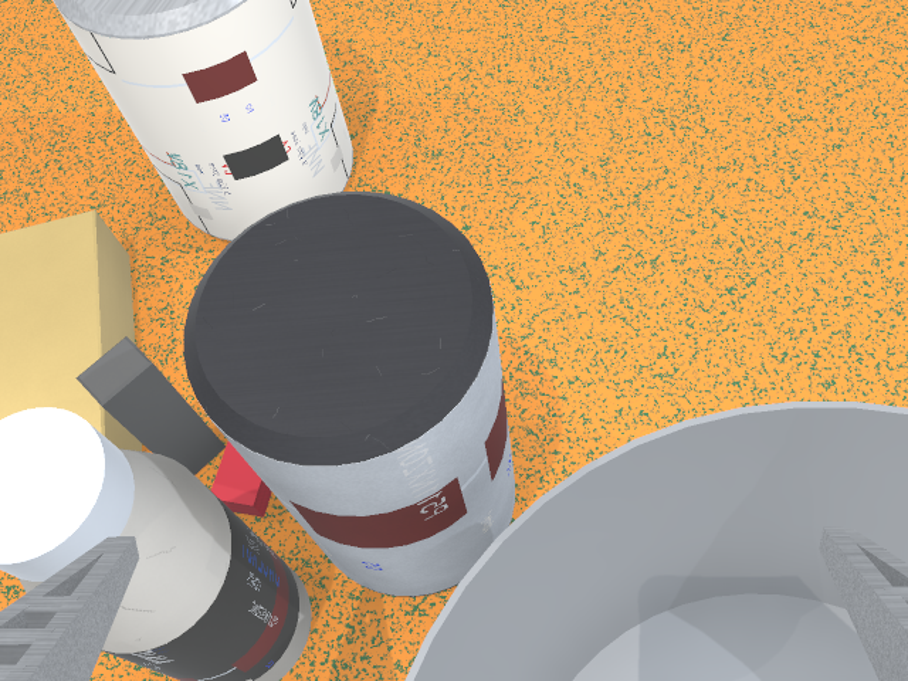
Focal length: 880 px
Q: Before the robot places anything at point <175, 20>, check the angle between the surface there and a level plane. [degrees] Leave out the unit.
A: 45
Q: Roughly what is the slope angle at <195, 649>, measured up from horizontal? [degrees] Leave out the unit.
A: 90
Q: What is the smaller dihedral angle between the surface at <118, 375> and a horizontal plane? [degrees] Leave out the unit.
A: 1
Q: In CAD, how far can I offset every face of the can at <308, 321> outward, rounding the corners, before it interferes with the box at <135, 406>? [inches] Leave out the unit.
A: 1.4
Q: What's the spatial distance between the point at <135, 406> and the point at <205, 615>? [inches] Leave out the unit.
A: 3.1
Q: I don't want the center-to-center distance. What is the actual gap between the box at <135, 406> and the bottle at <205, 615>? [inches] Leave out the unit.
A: 1.2
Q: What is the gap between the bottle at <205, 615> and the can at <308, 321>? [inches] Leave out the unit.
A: 0.4
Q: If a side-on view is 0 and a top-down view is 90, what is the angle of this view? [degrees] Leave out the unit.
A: 61
